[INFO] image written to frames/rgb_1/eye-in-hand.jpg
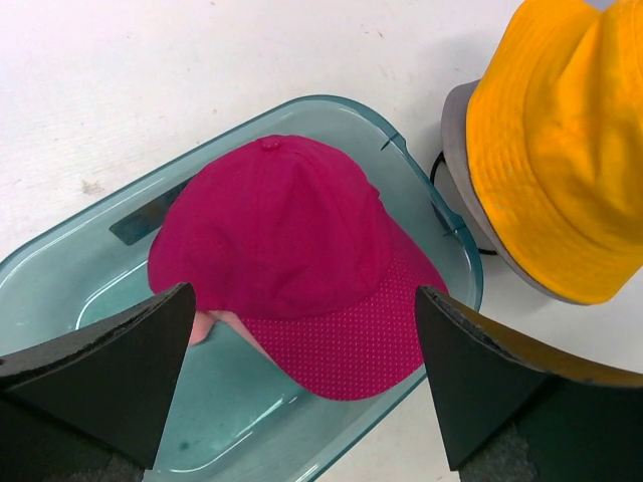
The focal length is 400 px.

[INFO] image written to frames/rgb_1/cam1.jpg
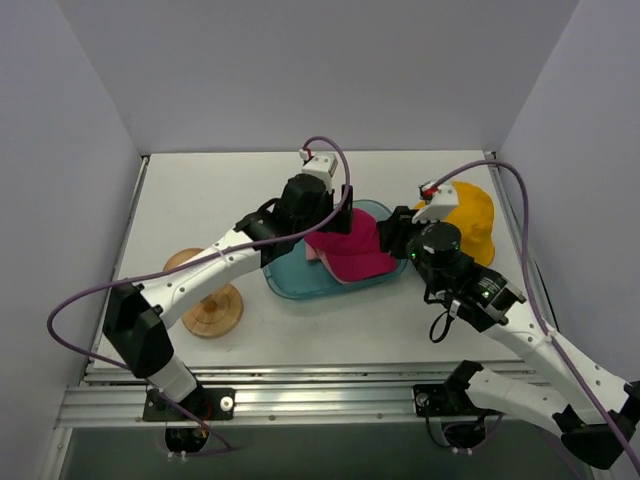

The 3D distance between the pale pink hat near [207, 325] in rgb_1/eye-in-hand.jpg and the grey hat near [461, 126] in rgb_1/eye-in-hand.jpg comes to 271 mm.
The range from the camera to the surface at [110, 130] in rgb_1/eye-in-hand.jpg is 377 mm.
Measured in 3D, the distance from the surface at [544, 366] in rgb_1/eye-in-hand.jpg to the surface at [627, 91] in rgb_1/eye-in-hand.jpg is 230 mm.
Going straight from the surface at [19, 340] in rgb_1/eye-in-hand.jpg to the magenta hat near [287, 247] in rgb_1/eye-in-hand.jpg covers 196 mm.
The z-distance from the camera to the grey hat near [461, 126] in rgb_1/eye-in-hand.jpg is 327 mm.
